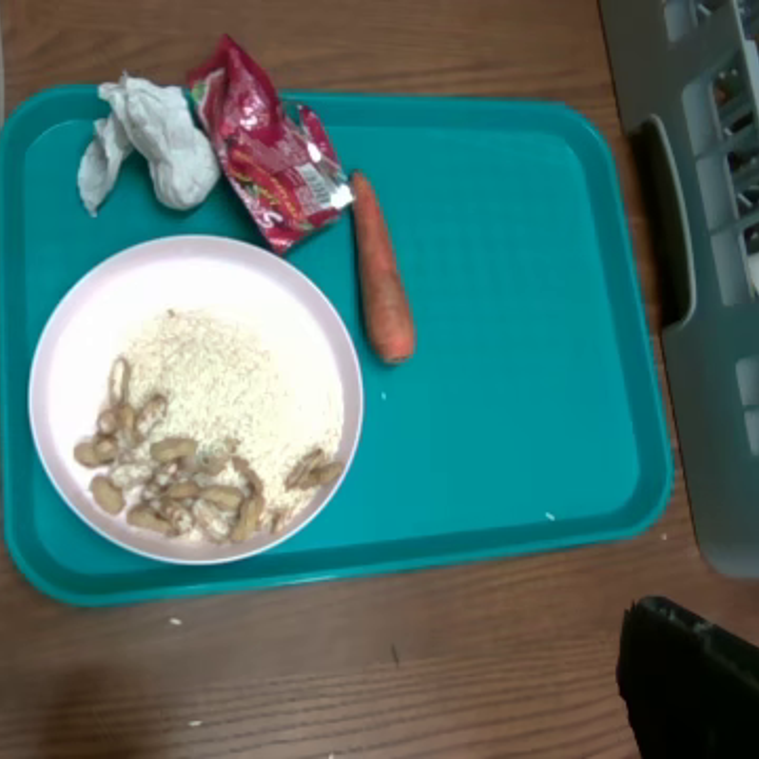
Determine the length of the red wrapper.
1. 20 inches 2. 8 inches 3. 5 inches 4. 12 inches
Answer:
3
